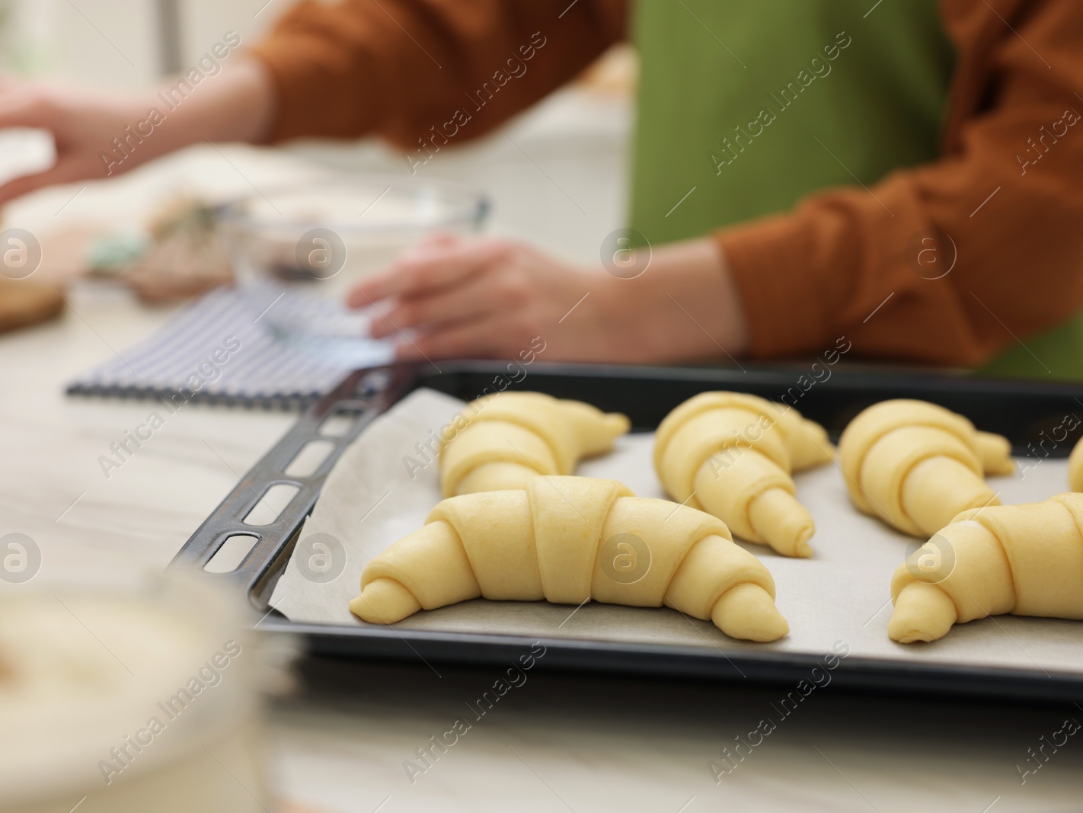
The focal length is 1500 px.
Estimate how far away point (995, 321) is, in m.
0.78
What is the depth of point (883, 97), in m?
0.85
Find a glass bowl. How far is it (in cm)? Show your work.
Location: (343, 225)
Edge pixels: (228, 241), (489, 203)
Apparent span = √((489 − 228)² + (241 − 203)²) = 264 px
Real span ≈ 14.6 cm
Depth = focal length × real span / apparent span = 1500 × 14.6 / 264 = 83.0 cm
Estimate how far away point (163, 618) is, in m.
0.39
